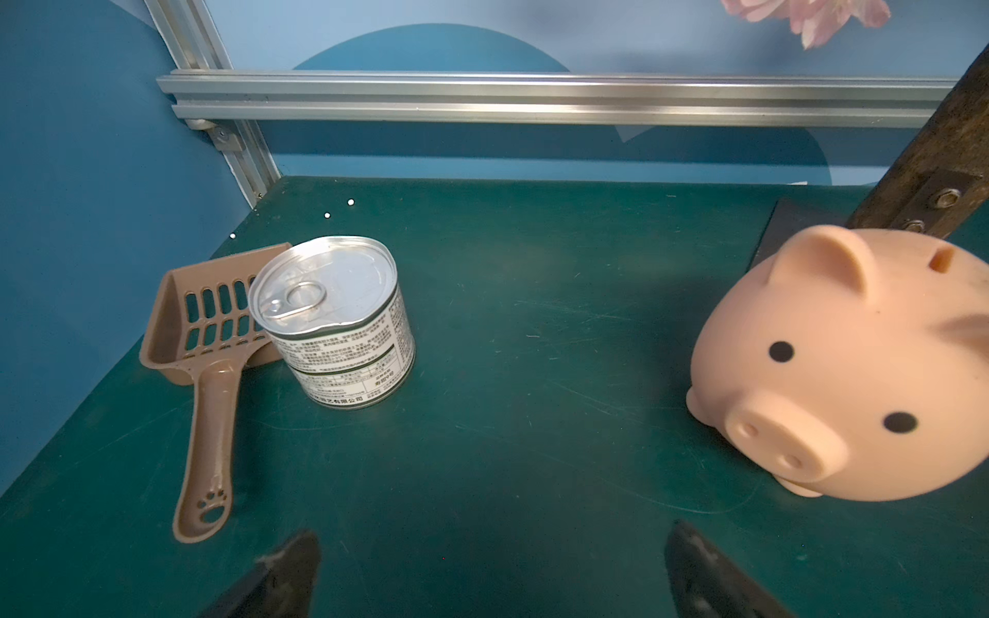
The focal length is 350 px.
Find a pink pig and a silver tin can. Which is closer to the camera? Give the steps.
Pink pig: at (839, 363), depth ≈ 11.7 cm
Silver tin can: at (324, 297), depth ≈ 17.1 cm
Compare the depths: 11.7 < 17.1
Closer: pink pig
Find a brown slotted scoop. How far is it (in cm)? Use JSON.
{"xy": [204, 338], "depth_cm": 23.4}
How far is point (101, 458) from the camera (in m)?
0.184
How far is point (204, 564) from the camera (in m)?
0.153
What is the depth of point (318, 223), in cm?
31.3
